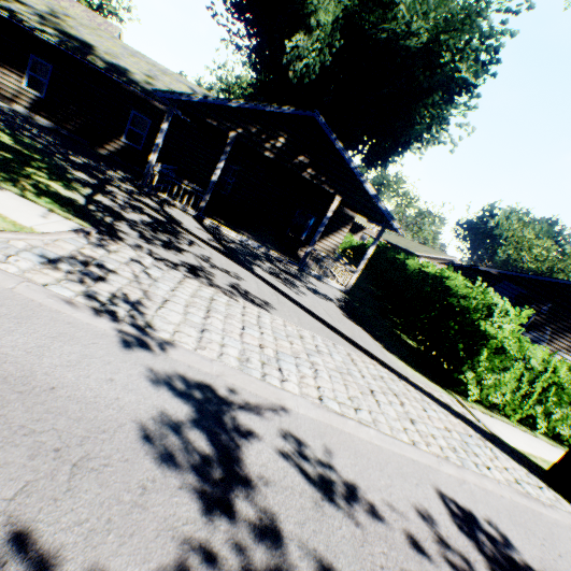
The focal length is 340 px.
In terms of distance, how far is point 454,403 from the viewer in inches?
351

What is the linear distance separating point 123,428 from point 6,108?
66.0ft

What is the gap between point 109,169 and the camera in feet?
49.6

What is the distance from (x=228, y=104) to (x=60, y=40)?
9.85m

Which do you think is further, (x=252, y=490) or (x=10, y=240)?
(x=10, y=240)

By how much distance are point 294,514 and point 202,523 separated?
3.10 ft

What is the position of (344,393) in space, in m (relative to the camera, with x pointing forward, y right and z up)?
(6.02, 1.04, -1.93)

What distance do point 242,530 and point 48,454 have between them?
5.37 ft

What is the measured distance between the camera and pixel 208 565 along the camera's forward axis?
2.33m

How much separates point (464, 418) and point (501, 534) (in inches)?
151

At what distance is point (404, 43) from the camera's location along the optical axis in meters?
21.5

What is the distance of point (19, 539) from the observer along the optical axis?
1934 millimetres

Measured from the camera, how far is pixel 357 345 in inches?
371

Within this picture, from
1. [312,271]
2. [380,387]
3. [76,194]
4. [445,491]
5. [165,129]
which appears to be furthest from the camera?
[312,271]

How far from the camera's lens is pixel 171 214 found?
1299 cm

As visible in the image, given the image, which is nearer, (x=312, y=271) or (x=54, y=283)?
(x=54, y=283)

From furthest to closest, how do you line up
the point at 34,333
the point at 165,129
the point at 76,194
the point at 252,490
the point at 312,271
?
the point at 312,271
the point at 165,129
the point at 76,194
the point at 34,333
the point at 252,490

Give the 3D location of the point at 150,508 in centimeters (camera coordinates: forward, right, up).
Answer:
(249, -104, -170)

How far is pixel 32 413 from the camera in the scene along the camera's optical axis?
2.73 meters

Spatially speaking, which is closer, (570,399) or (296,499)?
(296,499)

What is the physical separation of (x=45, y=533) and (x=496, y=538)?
516 cm

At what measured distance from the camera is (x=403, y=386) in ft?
26.5

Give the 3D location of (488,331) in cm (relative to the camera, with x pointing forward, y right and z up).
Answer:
(964, 563, -132)
